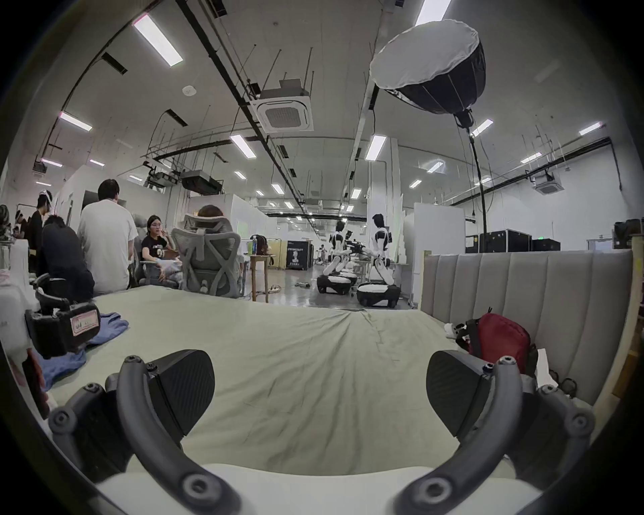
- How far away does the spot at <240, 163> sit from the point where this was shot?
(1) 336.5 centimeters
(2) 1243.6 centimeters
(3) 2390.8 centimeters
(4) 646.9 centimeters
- (4)
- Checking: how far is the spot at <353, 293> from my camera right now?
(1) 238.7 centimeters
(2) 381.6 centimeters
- (2)
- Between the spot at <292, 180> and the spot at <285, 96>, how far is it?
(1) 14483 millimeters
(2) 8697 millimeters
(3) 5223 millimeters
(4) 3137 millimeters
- (3)
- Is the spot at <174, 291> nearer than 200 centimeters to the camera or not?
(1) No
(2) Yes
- (2)
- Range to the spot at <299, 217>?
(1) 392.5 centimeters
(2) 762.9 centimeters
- (2)
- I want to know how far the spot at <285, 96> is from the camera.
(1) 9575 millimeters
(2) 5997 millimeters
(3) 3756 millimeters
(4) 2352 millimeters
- (4)
